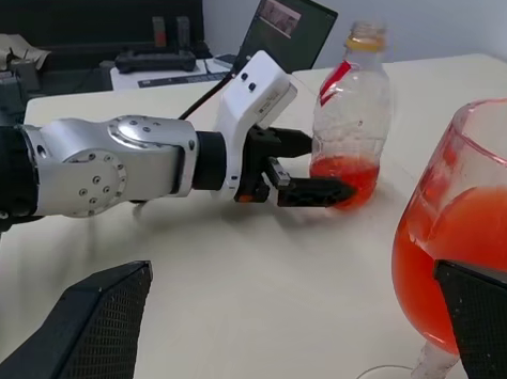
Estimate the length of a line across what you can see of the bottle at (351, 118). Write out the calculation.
True size ≈ 12.8 cm
Endpoints: (340, 178), (371, 23)
Size in pixels = √((371 − 340)² + (178 − 23)²) = 158 px
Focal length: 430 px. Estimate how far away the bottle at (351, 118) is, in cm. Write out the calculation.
Depth = focal length × true size ÷ size in pixels = 430 × 12.8 ÷ 158 = 34.8 cm
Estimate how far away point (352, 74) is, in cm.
33.8
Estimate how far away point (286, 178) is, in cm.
35.0
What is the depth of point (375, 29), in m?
0.33
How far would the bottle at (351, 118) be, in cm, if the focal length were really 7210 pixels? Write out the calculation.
Depth = focal length × true size ÷ size in pixels = 7210 × 12.8 ÷ 158 = 584.1 cm
